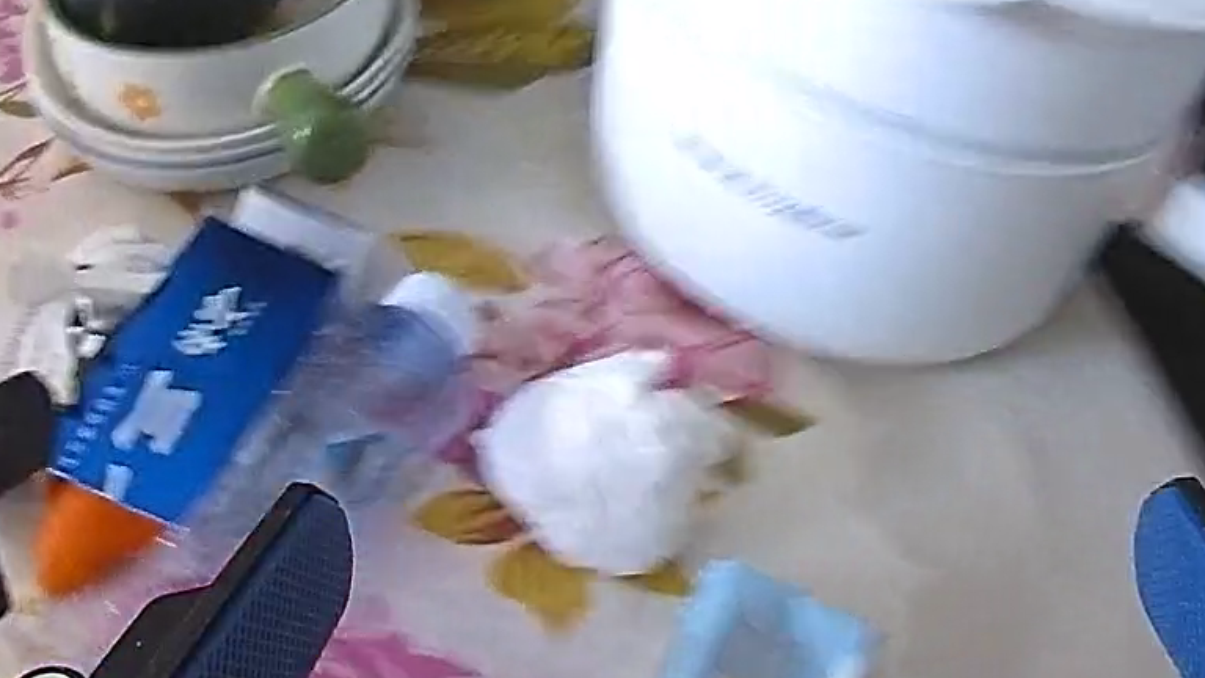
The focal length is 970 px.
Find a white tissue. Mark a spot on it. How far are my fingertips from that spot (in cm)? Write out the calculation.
Where the fingertips would meet: pixel (757, 492), depth: about 12.9 cm
White tissue: pixel (604, 459), depth: about 26.6 cm
Ahead = object depth - fingertip depth = 26.6 - 12.9 = 13.7 cm
Right of the fingertips: about -4.2 cm
Down from the fingertips: about 2.9 cm
Total distance = sqrt(ahead^2 + right^2 + down^2) = sqrt(13.7^2 + (-4.2)^2 + 2.9^2) = 14.6 cm
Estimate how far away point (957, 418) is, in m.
0.35
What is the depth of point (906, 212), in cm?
29.2
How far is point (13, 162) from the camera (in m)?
0.33
